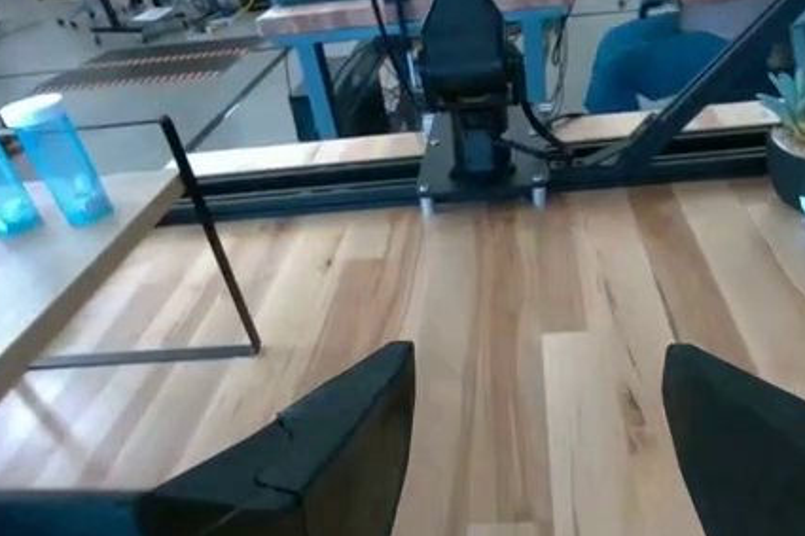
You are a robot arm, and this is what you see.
Robot, is the bottle at (33,116) under 600 mm from your finger tips? (Y/N) Y
